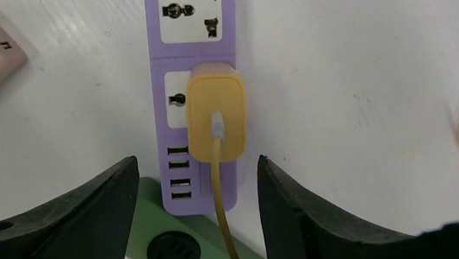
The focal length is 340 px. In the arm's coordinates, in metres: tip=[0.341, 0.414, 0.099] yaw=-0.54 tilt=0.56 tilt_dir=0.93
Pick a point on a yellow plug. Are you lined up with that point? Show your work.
Yellow plug: at (217, 111)
Where the gripper would land: (195, 153)
Error right in the picture ~ 0.011 m
Error up in the picture ~ 0.021 m
Picture right, in the arm's axes = (cos(yaw), sin(yaw)) = (cos(-0.54), sin(-0.54)) = (0.858, -0.514)
Picture up, in the arm's axes = (-sin(yaw), cos(yaw)) = (0.514, 0.858)
Move = error right * picture right + error up * picture up = 0.011 * (0.858, -0.514) + 0.021 * (0.514, 0.858) = (0.020, 0.012) m
New position = tip + move = (0.341, 0.414) + (0.020, 0.012) = (0.361, 0.426) m
Length of the move = sqrt(0.020**2 + 0.012**2) = 0.023 m
Lined up (within 0.02 m)? 0.023 >= 0.02, so no
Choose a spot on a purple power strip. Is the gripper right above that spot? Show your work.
Purple power strip: at (189, 3)
Where the gripper would land: (195, 153)
Error right in the picture ~ -0.001 m
Error up in the picture ~ 0.068 m
Picture right, in the arm's axes = (cos(yaw), sin(yaw)) = (cos(-0.54), sin(-0.54)) = (0.858, -0.514)
Picture up, in the arm's axes = (-sin(yaw), cos(yaw)) = (0.514, 0.858)
Move = error right * picture right + error up * picture up = -0.001 * (0.858, -0.514) + 0.068 * (0.514, 0.858) = (0.034, 0.059) m
New position = tip + move = (0.341, 0.414) + (0.034, 0.059) = (0.375, 0.473) m
Length of the move = sqrt(0.034**2 + 0.059**2) = 0.068 m
Lined up (within 0.02 m)? 0.068 >= 0.02, so no
